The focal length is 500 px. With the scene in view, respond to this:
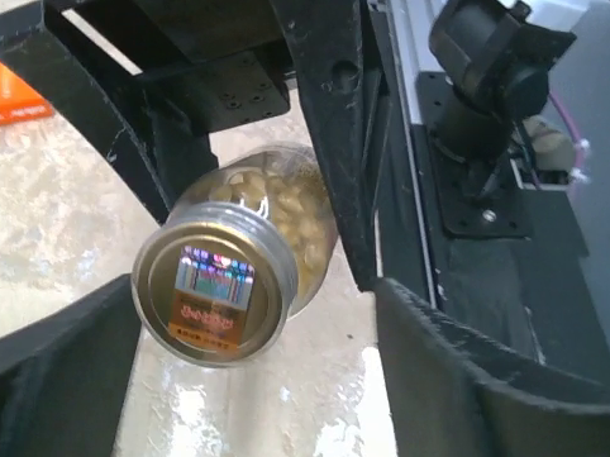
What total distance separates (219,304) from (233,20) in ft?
0.281

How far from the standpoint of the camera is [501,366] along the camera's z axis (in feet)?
0.281

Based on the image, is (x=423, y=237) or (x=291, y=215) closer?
(x=291, y=215)

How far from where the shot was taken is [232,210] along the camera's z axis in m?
0.121

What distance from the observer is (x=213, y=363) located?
0.124 m

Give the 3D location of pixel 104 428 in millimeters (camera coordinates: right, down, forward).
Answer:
(-48, 47, 116)

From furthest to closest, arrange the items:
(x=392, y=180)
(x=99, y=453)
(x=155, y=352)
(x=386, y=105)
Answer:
1. (x=392, y=180)
2. (x=155, y=352)
3. (x=386, y=105)
4. (x=99, y=453)

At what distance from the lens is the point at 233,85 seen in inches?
7.09

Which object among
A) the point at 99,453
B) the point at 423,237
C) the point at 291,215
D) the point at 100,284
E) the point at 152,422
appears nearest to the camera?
the point at 99,453

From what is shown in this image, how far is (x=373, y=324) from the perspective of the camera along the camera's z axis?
0.358m

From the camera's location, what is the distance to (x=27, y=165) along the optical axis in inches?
16.54

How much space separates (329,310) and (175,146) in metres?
0.215

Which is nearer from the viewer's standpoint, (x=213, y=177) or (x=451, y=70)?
(x=213, y=177)

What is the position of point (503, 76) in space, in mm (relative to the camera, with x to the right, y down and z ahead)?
(134, -103, 334)

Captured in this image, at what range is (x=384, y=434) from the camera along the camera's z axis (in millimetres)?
316

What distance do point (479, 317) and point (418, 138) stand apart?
17.8cm

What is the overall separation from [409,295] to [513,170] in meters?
0.350

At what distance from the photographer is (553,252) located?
1.291ft

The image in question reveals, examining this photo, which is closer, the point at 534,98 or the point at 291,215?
the point at 291,215

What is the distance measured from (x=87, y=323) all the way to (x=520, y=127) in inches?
17.12

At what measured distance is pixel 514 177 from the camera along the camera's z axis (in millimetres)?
429

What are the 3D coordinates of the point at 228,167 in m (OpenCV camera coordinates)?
(-0.025, -0.020, 0.161)

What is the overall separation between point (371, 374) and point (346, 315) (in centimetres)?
4.5
